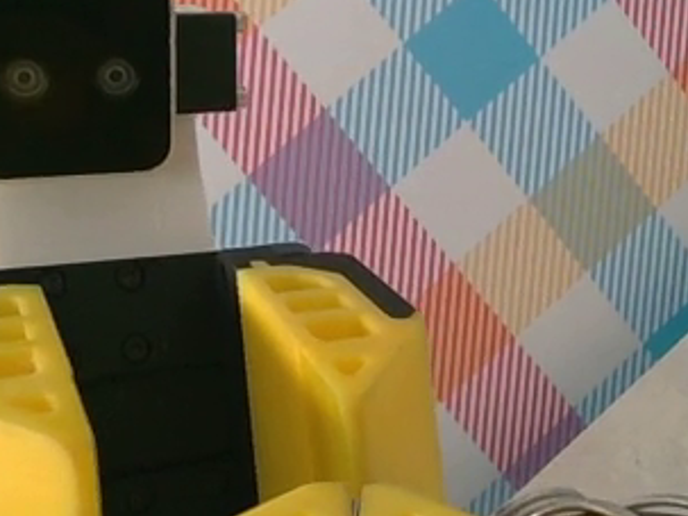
Along the viewing direction, how far away is point (x=175, y=412) (centimeters)? Return JSON.

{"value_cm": 18.8}

Along the viewing direction, how far away is point (x=670, y=267) (centimeters)? Return JSON.

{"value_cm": 81.7}

Along the viewing direction, how far away is point (x=210, y=187) (centimeters)? Return JSON.

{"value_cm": 73.8}

Along the viewing direction, how far away is point (x=91, y=353) (centimeters)? Return JSON.

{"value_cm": 18.2}

Along the viewing direction, how far away is point (x=103, y=412) (centimeters)? Return JSON.

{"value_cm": 18.2}

Along the viewing direction, how far away is point (x=455, y=21) (centimeters)? Return JSON.

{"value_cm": 75.7}

Need depth of point (x=305, y=10) from the camera. Measure in centimeters. Return JSON.

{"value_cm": 73.6}

Taking depth into account, what's the distance between point (x=210, y=187) and point (x=305, y=10) (centimeters)? Return JSON.

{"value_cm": 16.8}

